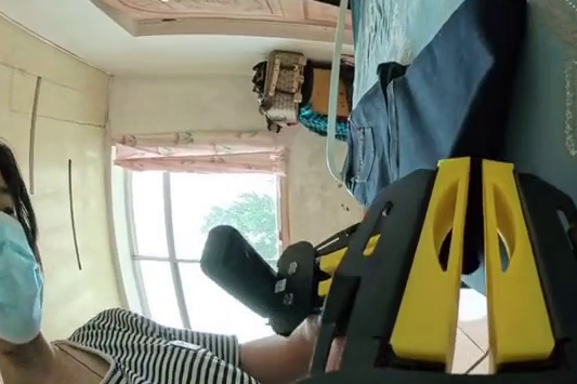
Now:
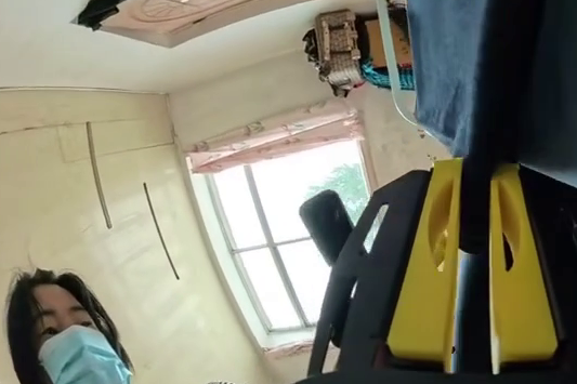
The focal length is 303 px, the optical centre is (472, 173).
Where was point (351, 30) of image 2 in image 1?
[299, 74]
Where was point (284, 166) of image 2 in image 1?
[201, 182]
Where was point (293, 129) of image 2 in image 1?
[221, 149]
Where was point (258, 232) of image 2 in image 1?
[162, 243]
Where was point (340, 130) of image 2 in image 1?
[264, 162]
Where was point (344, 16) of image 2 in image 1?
[297, 59]
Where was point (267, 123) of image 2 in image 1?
[198, 137]
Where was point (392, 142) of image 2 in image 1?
[310, 185]
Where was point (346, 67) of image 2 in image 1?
[286, 107]
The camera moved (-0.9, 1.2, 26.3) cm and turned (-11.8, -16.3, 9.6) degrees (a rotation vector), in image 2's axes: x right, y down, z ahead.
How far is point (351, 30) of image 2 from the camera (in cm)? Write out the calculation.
Same point in image 1: (299, 74)
Lens distortion: too large to triangulate
Estimated depth ≈ 211.0 cm
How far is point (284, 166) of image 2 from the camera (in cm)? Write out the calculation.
Same point in image 1: (201, 182)
Lens distortion: too large to triangulate
Estimated depth ≈ 308.3 cm
